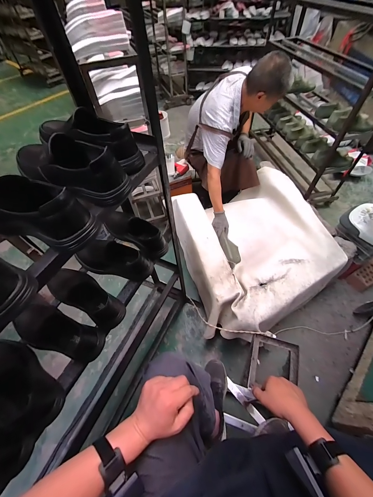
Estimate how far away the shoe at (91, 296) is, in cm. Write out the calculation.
Edge pixels: (55, 275), (123, 319)
Actual size parallel to the image plane ~ 22.2 cm
Size in pixels = sqrt((123 - 55)**2 + (319 - 275)**2) = 81 px
Focal length ~ 210 px
Depth = focal length * actual size / size in pixels = 210 * 22.2 / 81 = 57.6 cm
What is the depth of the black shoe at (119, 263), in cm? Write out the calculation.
Edge pixels: (75, 253), (153, 269)
Actual size parallel to the image plane ~ 24.2 cm
Size in pixels = sqrt((153 - 75)**2 + (269 - 253)**2) = 80 px
Depth = focal length * actual size / size in pixels = 210 * 24.2 / 80 = 63.5 cm
